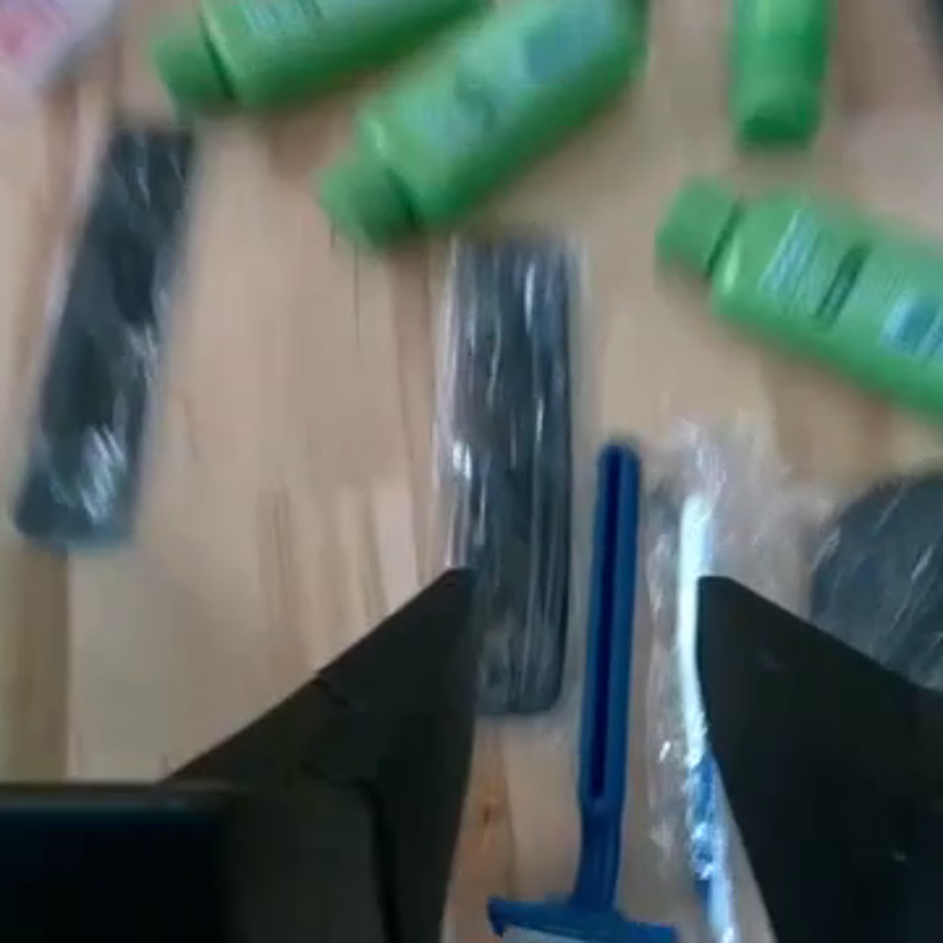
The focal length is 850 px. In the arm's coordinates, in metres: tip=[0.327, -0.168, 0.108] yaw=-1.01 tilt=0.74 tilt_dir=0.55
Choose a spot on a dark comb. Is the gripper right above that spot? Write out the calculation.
Dark comb: at (517, 499)
Where the gripper would land: (553, 715)
Error right in the picture ≈ -0.008 m
Error up in the picture ≈ 0.050 m
Picture right, in the arm's axes = (cos(yaw), sin(yaw)) = (cos(-1.01), sin(-1.01)) = (0.532, -0.847)
Picture up, in the arm's axes = (-sin(yaw), cos(yaw)) = (0.847, 0.532)
Move = error right × picture right + error up × picture up = -0.008 × (0.532, -0.847) + 0.050 × (0.847, 0.532) = (0.038, 0.033) m
Target = tip + move = (0.327, -0.168) + (0.038, 0.033) = (0.365, -0.135) m
Length of the move = √(0.038² + 0.033²) = 0.050 m
Lined up (within 0.02 m)? 0.050 ≥ 0.02, so no
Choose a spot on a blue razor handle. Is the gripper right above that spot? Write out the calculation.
Blue razor handle: at (606, 629)
Where the gripper would land: (553, 715)
Error right in the picture ≈ 0.012 m
Error up in the picture ≈ 0.019 m
Picture right, in the arm's axes = (cos(yaw), sin(yaw)) = (cos(-1.01), sin(-1.01)) = (0.532, -0.847)
Picture up, in the arm's axes = (-sin(yaw), cos(yaw)) = (0.847, 0.532)
Move = error right × picture right + error up × picture up = 0.012 × (0.532, -0.847) + 0.019 × (0.847, 0.532) = (0.022, 0.000) m
Target = tip + move = (0.327, -0.168) + (0.022, 0.000) = (0.349, -0.168) m
Length of the move = √(0.022² + 0.000²) = 0.022 m
Lined up (within 0.02 m)? 0.022 ≥ 0.02, so no
